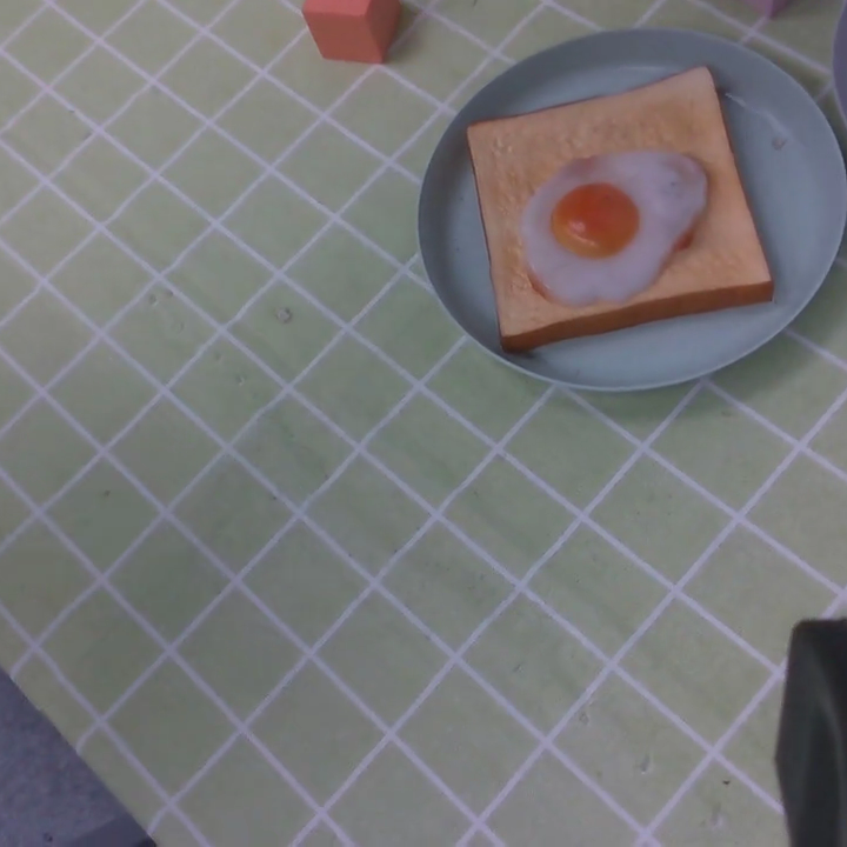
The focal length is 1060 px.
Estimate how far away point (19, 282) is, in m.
0.558
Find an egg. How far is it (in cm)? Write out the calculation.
Pixel: (614, 209)
Edges: (521, 238), (699, 218)
Size in pixels = √((699 - 521)² + (238 - 218)²) = 179 px
True size ≈ 7.8 cm
Distance from the camera = focal length · true size / size in pixels = 1060 · 7.8 / 179 = 46.2 cm
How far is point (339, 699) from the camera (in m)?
0.440
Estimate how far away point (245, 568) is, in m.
0.471
